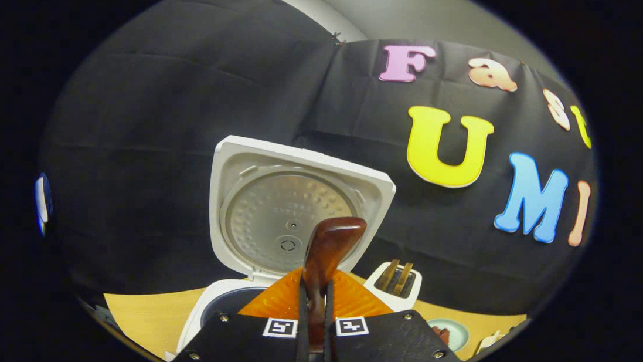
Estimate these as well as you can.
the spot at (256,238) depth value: 250 millimetres
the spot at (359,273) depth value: 656 millimetres
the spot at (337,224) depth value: 93 millimetres
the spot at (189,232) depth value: 782 millimetres
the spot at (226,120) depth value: 778 millimetres
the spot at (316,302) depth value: 94 millimetres
